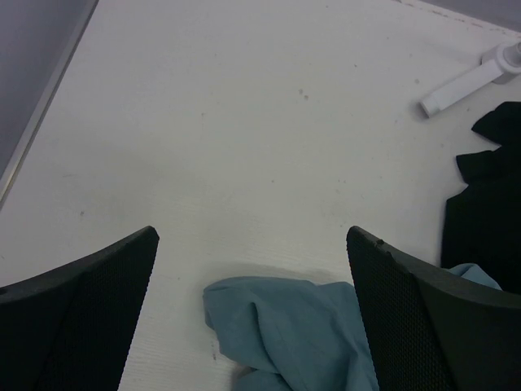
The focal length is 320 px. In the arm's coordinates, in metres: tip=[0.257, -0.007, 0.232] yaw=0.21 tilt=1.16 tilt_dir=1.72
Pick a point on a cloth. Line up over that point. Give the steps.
Cloth: at (295, 330)
Spot straight below the gripper: (229, 278)
Offset right in the image ~ 0.064 m
Offset up in the image ~ -0.048 m
Image right, in the arm's axes = (cos(yaw), sin(yaw)) = (cos(0.21), sin(0.21)) = (0.978, 0.208)
Image up, in the arm's axes = (-sin(yaw), cos(yaw)) = (-0.208, 0.978)
Move = offset right * image right + offset up * image up = 0.064 * (0.978, 0.208) + (-0.048) * (-0.208, 0.978) = (0.073, -0.034) m
New position = tip + move = (0.257, -0.007) + (0.073, -0.034) = (0.330, -0.041) m
Distance to move = sqrt(0.073**2 + (-0.034)**2) = 0.081 m
Already lined up (within 0.02 m)? 0.081 >= 0.02, so no
